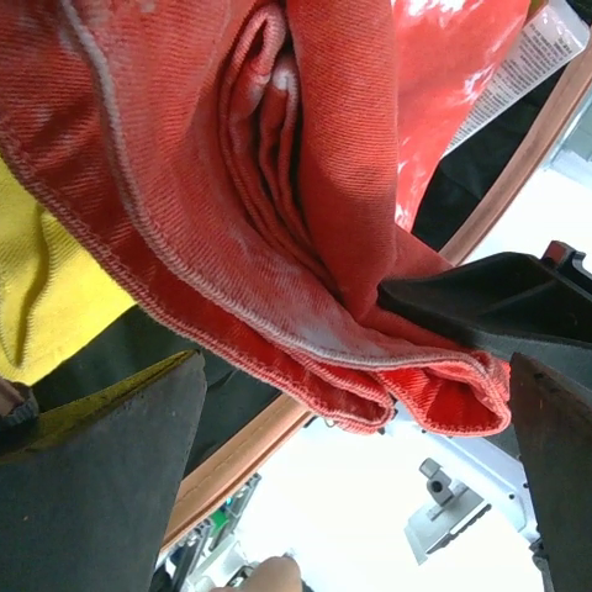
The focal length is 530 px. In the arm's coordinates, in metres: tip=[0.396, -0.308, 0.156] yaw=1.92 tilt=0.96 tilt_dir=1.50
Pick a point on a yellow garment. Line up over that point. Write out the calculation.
Yellow garment: pixel (28, 295)
Spot straight below the gripper: (352, 361)
Offset right in the picture ≈ -0.045 m
Offset up in the picture ≈ -0.009 m, after correcting for the viewing angle (in raw pixels, the point is above the landing spot)
Picture right, in the arm's axes = (cos(yaw), sin(yaw)) = (cos(1.92), sin(1.92)) = (-0.342, 0.940)
Picture up, in the arm's axes = (-sin(yaw), cos(yaw)) = (-0.940, -0.342)
Move = offset right × picture right + offset up × picture up = -0.045 × (-0.342, 0.940) + (-0.009) × (-0.940, -0.342) = (0.024, -0.039) m
Goal = tip + move = (0.396, -0.308) + (0.024, -0.039) = (0.420, -0.347) m
Length of the move = √(0.024² + (-0.039)²) = 0.046 m
Lined up already (within 0.02 m)? 0.046 ≥ 0.02, so no
